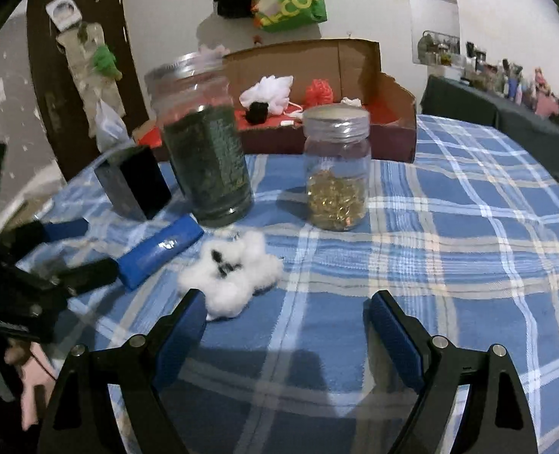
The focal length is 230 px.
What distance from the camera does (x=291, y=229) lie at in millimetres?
165

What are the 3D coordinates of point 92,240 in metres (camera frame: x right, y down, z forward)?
(-0.208, 0.015, 0.198)

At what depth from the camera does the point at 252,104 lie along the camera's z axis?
1.126 feet

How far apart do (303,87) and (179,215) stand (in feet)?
1.207

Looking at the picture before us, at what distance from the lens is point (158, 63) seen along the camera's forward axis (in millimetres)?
1140

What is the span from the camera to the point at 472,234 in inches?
5.14

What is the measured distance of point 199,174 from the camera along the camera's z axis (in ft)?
0.504

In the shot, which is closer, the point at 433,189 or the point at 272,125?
the point at 433,189

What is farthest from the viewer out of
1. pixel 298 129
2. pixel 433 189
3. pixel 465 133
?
pixel 465 133

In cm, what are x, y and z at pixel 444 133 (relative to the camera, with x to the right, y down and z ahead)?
(25.7, -14.8, 28.1)

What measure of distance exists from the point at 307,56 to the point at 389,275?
0.434m

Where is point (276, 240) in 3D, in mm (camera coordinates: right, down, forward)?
(-2, 9, 160)

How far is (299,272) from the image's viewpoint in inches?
5.45

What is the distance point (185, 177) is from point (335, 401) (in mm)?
164

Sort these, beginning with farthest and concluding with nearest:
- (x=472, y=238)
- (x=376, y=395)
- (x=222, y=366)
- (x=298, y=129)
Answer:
(x=298, y=129)
(x=472, y=238)
(x=222, y=366)
(x=376, y=395)

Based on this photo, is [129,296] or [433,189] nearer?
[129,296]

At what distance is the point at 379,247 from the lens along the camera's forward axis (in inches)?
5.53

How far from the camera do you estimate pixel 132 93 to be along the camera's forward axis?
1221mm

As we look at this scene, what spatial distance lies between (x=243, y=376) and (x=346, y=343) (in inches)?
2.07

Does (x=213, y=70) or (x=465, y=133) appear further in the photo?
(x=465, y=133)

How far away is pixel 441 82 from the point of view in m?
0.735

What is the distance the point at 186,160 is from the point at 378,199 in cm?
14.9

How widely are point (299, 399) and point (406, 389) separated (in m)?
0.049
